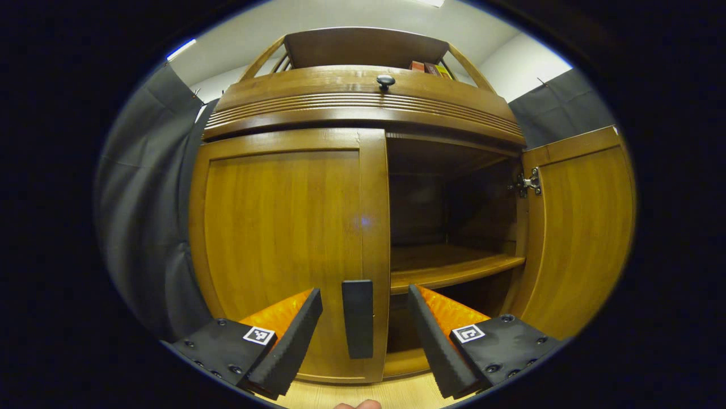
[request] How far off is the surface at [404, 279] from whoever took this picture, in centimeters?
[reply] Somewhere near 23.5 cm.
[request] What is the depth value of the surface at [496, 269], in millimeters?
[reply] The camera is 219 mm from the surface at [496, 269].
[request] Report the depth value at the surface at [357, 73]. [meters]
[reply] The surface at [357, 73] sits about 0.224 m away.
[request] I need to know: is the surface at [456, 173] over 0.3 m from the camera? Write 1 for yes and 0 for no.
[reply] 1
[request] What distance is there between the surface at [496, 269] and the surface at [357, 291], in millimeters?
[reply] 229 mm or so.
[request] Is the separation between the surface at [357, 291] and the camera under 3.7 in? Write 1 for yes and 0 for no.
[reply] 0
